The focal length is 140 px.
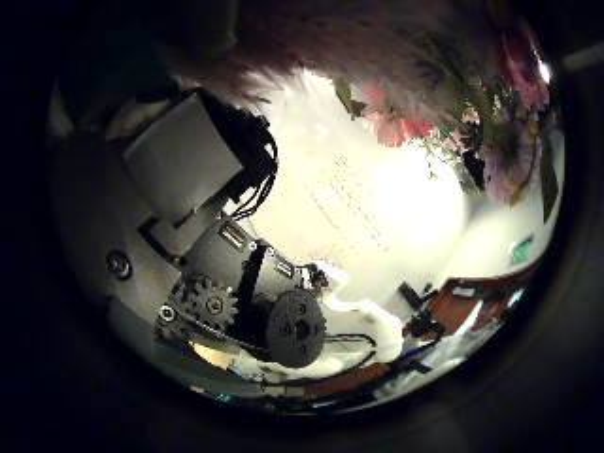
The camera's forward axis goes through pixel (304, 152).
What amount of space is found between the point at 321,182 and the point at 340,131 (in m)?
0.637

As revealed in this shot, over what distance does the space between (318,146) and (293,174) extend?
1.305ft

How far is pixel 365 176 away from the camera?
4.361ft

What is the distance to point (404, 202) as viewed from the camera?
3.911 ft

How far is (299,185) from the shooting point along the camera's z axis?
1.296 metres

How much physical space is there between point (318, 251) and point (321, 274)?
0.845 meters

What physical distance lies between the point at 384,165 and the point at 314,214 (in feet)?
2.887

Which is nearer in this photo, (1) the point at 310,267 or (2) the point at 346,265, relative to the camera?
(1) the point at 310,267

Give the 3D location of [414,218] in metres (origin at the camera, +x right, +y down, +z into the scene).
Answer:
(1.096, 0.645, 1.114)

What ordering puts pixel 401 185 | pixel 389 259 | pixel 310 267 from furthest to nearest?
pixel 401 185, pixel 389 259, pixel 310 267

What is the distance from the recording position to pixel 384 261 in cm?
95.1

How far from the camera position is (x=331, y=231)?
1.103m

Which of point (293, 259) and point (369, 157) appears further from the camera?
point (369, 157)

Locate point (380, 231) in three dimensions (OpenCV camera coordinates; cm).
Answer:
(68.1, 69.9, 108.4)

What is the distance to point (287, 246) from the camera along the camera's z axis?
1.048 metres

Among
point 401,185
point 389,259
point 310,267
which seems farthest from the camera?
point 401,185

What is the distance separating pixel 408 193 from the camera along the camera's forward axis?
4.055 feet

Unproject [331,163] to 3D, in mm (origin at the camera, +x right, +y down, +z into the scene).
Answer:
(268, 99, 1401)

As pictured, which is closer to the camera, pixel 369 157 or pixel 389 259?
pixel 389 259

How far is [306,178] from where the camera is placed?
4.368ft

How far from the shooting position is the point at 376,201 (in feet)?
3.987

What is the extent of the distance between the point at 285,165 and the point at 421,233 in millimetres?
1562

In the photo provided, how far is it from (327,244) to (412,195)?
0.998m
